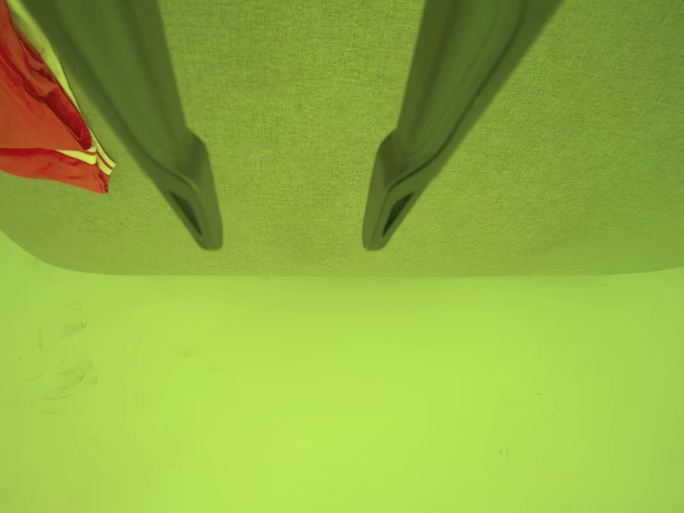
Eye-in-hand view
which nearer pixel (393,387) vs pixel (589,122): Pixel (589,122).
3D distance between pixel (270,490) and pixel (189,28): 602 mm.
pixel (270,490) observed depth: 528 mm.
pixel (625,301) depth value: 854 mm.
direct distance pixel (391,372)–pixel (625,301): 596 mm.
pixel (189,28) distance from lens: 217 mm.
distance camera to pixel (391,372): 658 mm.
